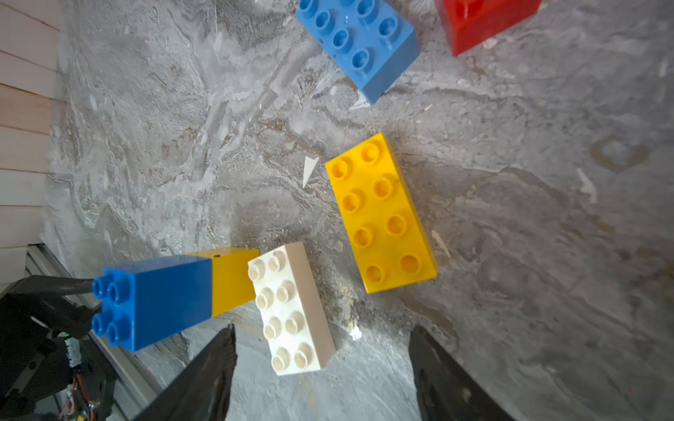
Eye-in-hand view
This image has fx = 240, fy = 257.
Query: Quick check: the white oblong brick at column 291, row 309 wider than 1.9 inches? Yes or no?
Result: No
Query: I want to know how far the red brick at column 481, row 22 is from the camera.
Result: Approx. 3.7 inches
